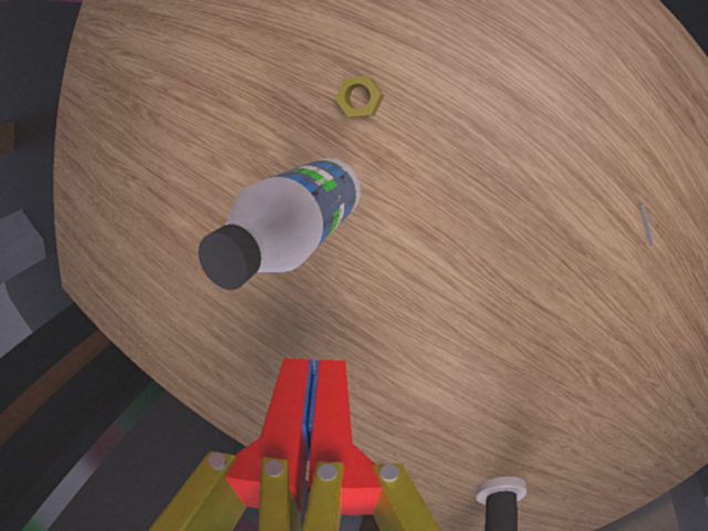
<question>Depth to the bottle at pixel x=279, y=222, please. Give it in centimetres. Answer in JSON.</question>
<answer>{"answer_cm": 16.1}</answer>
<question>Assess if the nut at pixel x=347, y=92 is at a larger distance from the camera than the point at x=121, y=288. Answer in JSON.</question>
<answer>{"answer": false}</answer>
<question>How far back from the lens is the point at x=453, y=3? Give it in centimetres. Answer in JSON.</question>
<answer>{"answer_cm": 18.2}</answer>
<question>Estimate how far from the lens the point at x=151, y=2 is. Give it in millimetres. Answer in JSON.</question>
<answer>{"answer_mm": 227}</answer>
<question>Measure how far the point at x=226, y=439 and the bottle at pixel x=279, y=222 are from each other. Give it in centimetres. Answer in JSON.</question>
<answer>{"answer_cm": 126.0}</answer>
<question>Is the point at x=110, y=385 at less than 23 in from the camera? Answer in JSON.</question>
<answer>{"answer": false}</answer>
